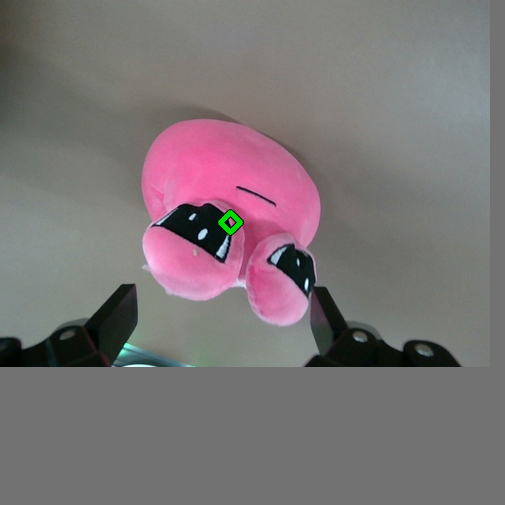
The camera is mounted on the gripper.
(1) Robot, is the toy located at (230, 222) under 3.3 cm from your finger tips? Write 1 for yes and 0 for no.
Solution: 0
